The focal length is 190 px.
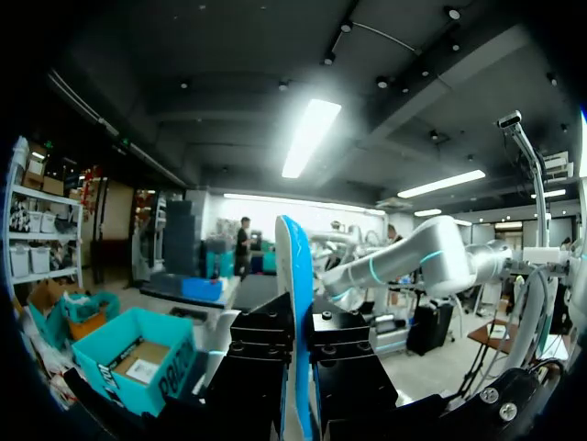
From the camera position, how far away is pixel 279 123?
2674 millimetres

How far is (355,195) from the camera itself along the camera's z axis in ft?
16.890

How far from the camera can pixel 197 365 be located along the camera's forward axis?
1.623 feet

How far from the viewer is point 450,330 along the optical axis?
1.841 meters

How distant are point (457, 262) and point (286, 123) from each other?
2831 millimetres

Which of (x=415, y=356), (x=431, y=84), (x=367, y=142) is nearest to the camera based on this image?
(x=431, y=84)

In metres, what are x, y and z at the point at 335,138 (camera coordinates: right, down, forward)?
(0.596, -1.468, 2.975)

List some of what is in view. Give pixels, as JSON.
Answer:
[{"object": "insole", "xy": [294, 265]}]

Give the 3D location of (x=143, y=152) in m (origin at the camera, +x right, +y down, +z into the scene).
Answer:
(-3.010, -1.431, 2.631)

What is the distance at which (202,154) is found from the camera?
3.851 metres

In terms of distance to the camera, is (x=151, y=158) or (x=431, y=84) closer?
(x=431, y=84)

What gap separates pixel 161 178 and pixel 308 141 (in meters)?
3.912

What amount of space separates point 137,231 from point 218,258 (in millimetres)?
2877

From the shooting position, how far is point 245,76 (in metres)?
1.776

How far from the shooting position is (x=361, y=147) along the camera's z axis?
2.740m

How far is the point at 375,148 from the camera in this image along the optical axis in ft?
10.063

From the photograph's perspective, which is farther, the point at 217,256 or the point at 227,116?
the point at 227,116

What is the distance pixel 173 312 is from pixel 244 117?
2.541 metres
